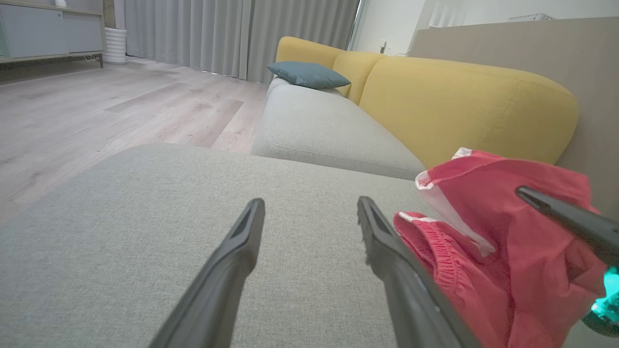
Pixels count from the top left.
Give the depth of the surface at (477, 310) relative to the camera. In centimetres, please. No need to be exact.

It's about 18 cm away.

If I'm looking through this camera, how far away is the surface at (276, 17) (centimetres)? No need to be exact.

318 cm or so.

Estimate the true distance between the surface at (181, 88) and the surface at (233, 131). In centimetres, please. No need to be exact.

Close to 116 cm.

how far is it the surface at (326, 25) to the surface at (276, 17)
In centimetres, please. No need to be exact.

Straight line: 70 cm.

